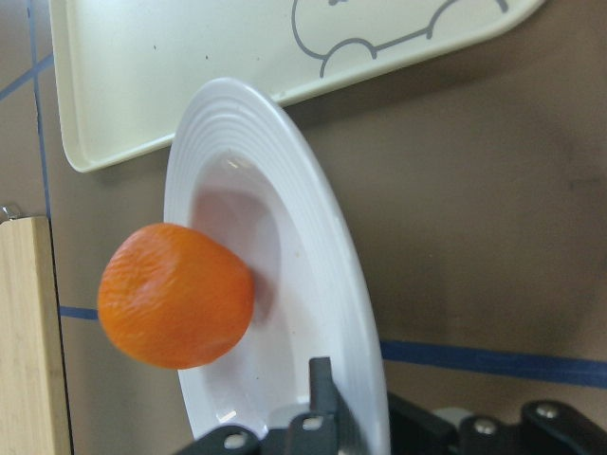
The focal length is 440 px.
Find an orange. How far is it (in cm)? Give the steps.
Pixel: (175, 296)
Edges: (110, 261), (239, 338)
Apparent size = √((239 - 110)² + (338 - 261)²) = 150 px
True size ≈ 8.0 cm
Depth = focal length × true size / apparent size = 440 × 8.0 / 150 = 23.5 cm
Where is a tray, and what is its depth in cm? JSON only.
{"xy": [134, 61], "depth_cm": 31.6}
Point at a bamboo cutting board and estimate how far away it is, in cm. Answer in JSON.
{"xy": [34, 427], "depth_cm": 47.1}
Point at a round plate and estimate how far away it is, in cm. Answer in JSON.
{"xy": [248, 184], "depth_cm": 22.3}
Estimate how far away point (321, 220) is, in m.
0.153
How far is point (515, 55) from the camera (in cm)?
16.4
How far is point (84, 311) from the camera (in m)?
0.399
